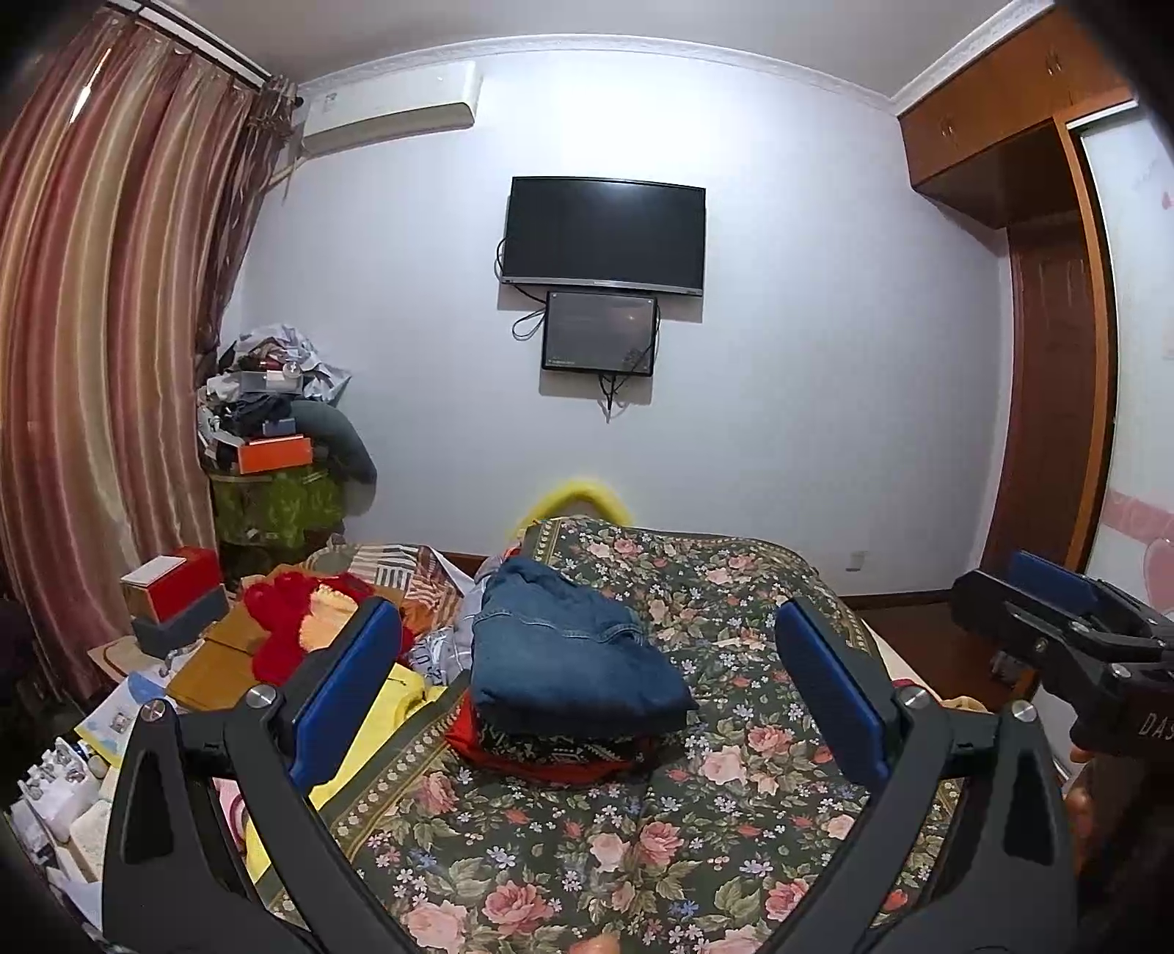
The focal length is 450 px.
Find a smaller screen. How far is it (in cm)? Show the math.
Pixel: (599, 342)
Edges: (543, 329), (655, 337)
Size in pixels = √((655 − 543)² + (337 − 329)²) = 112 px
Physical size ≈ 38.0 cm
Distance from the camera = focal length × physical size / size in pixels = 450 × 38.0 / 112 = 152.7 cm
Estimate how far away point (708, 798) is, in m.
0.371
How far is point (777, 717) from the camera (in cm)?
47.3
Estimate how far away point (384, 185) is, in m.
1.382
